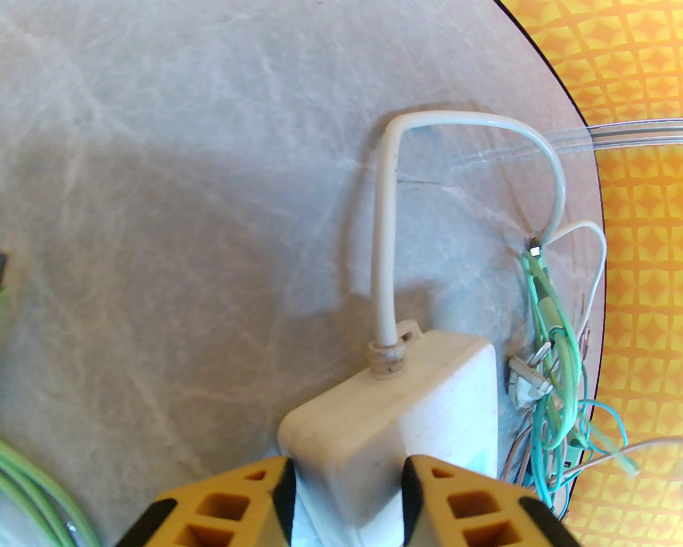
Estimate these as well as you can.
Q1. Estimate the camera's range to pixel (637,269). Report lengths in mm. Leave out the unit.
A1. 437

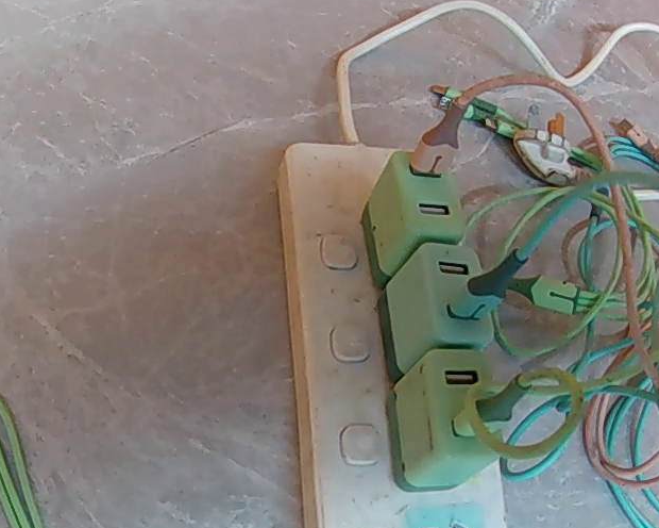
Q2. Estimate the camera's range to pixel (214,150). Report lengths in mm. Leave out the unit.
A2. 355

